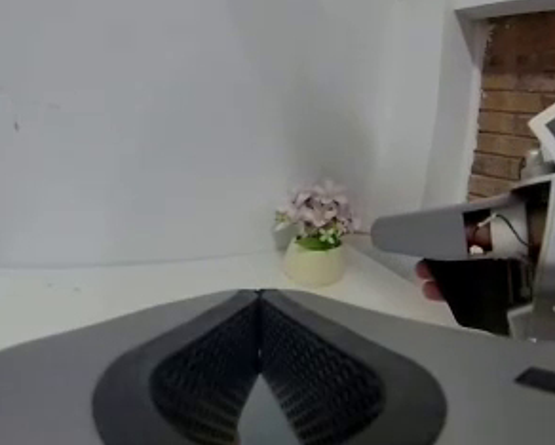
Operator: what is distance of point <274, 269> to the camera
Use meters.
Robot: 0.644m
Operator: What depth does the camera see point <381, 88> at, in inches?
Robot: 28.4in
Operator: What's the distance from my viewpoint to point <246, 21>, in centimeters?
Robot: 48.1cm
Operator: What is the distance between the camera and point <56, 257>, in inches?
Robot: 18.7in
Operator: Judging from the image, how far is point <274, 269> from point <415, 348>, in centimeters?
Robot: 58.1cm
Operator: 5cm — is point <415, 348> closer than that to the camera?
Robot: no
